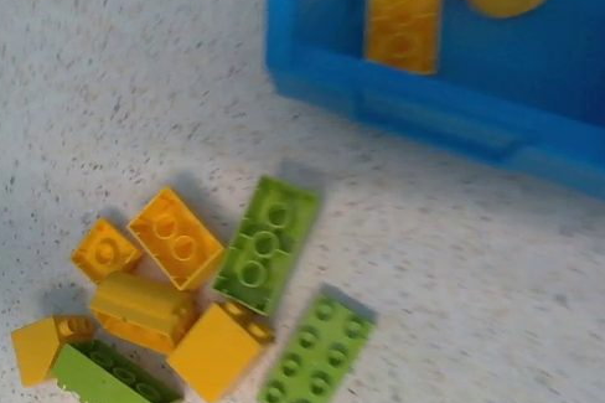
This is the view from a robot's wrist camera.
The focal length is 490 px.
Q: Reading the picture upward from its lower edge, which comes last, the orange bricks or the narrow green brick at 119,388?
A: the orange bricks
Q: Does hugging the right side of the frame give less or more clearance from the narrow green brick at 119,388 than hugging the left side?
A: more
